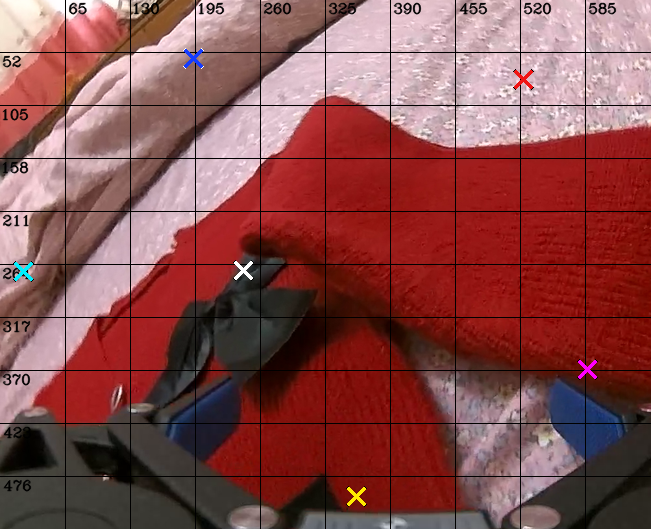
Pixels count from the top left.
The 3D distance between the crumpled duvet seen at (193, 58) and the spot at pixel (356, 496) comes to 67 centimeters.
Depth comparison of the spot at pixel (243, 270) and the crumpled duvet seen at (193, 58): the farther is the crumpled duvet seen at (193, 58).
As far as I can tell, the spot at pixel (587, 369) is 14 centimeters from the camera.
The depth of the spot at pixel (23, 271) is 74 centimeters.
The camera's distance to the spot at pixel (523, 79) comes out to 27 centimeters.
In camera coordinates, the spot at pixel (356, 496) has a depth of 17 centimeters.
